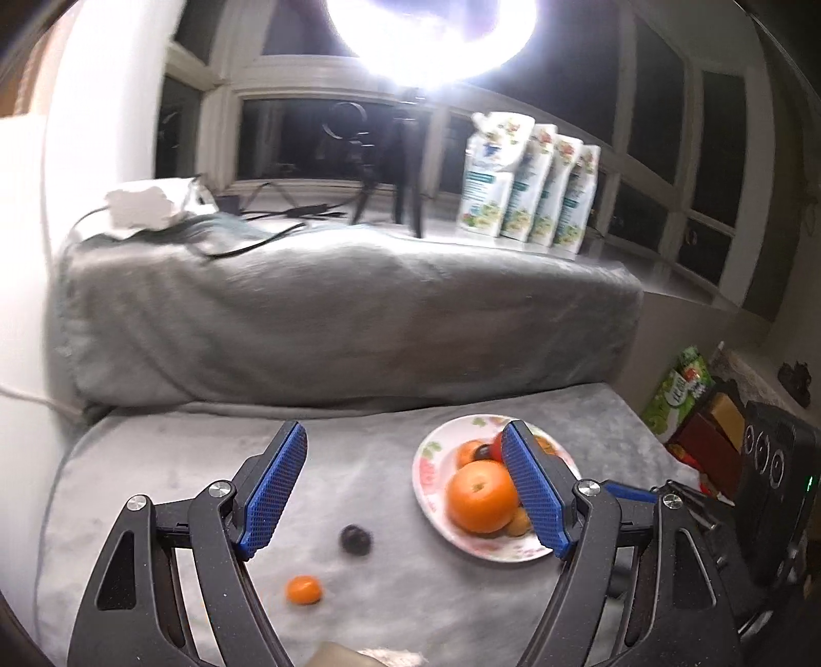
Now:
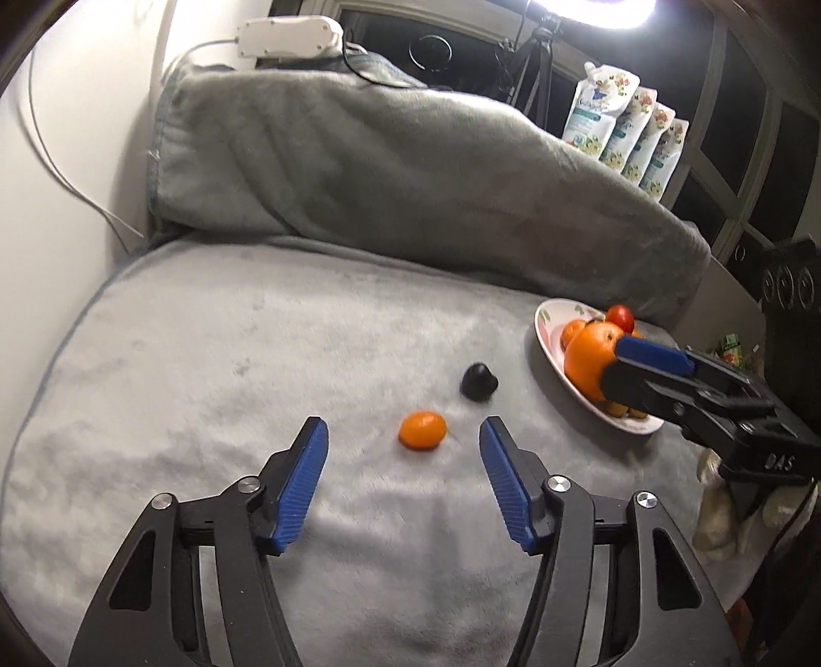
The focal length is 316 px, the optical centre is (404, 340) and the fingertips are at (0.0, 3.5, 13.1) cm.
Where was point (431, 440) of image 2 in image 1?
[311, 599]
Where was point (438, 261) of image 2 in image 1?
[329, 401]
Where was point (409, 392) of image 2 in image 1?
[295, 555]
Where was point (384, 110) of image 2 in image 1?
[227, 285]
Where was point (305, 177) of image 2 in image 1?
[187, 355]
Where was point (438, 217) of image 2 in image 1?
[310, 371]
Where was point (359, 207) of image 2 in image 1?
[241, 372]
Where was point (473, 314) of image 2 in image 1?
[360, 460]
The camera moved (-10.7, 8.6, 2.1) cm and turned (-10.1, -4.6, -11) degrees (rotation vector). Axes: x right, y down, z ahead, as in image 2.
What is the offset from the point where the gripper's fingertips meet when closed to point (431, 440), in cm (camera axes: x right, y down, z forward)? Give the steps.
Same point in image 1: (311, 599)
Lens distortion: too large to triangulate
Depth by eye ≈ 18.7 cm
Right of the camera ≈ 1.7 cm
Down from the camera ≈ 6.1 cm
Offset = (right, down, depth) − fingertips = (1.7, 6.1, 18.7) − (0.0, 3.5, 13.1) = (1.7, 2.6, 5.6) cm
Between the fingers? no
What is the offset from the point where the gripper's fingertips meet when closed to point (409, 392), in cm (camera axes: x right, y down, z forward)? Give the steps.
Same point in image 1: (295, 555)
Lens distortion: too large to triangulate
Depth by eye ≈ 22.4 cm
Right of the camera = (x − centre x) × depth / focal length = (409 − 404) × 22.4 / 316 = 0.4 cm
Down from the camera = (y − centre y) × depth / focal length = (392 − 340) × 22.4 / 316 = 3.7 cm
Offset = (right, down, depth) − fingertips = (0.4, 3.7, 22.4) − (0.0, 3.5, 13.1) = (0.4, 0.2, 9.3) cm
Between the fingers? no
